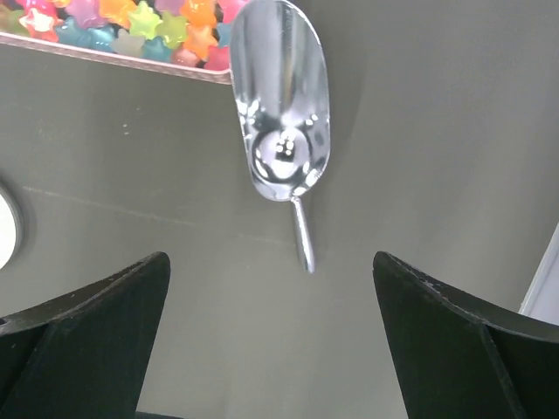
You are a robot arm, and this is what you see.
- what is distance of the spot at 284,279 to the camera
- Approximately 27.1 cm.
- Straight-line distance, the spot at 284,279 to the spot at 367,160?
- Approximately 11.2 cm.
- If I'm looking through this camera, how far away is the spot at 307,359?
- Approximately 29.1 cm.
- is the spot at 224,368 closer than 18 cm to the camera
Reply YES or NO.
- NO.
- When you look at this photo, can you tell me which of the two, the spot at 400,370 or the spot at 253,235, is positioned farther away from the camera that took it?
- The spot at 253,235.
